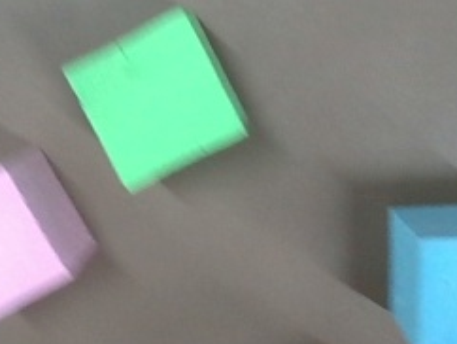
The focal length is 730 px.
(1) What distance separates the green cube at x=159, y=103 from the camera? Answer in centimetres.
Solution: 32.4 cm
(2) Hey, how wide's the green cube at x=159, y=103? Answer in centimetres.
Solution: 6.2 cm
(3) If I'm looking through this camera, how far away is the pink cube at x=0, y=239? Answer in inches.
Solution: 13.5 in
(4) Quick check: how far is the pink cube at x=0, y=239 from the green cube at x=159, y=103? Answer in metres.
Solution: 0.099 m
